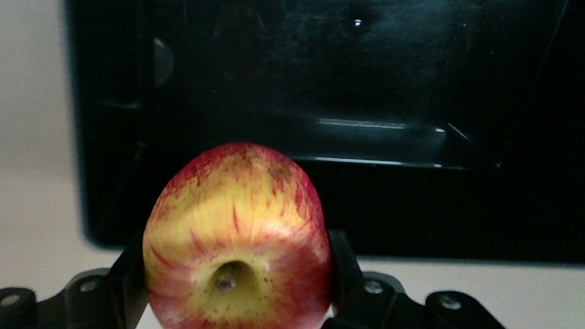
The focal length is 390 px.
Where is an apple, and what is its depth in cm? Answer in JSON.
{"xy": [237, 247], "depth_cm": 12.3}
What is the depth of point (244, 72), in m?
0.28
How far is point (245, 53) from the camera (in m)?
0.28
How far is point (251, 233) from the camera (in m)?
0.12
